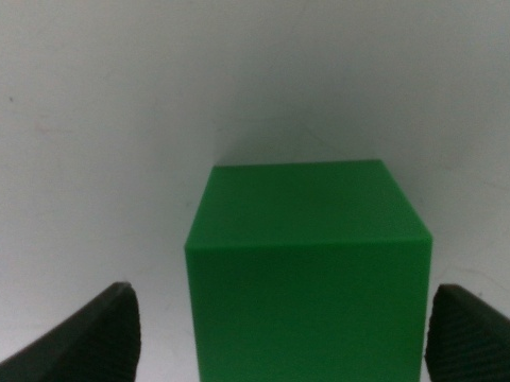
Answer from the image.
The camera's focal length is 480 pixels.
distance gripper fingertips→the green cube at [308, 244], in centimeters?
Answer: 3.6 centimeters
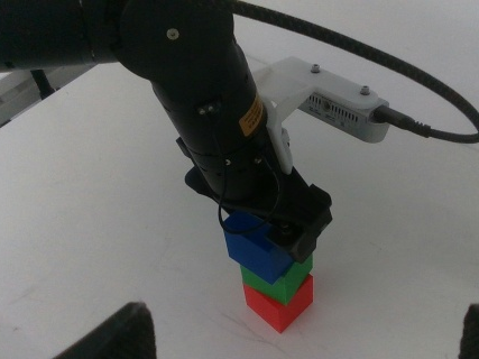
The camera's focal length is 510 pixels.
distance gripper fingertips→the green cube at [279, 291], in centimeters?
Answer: 35.0 centimeters
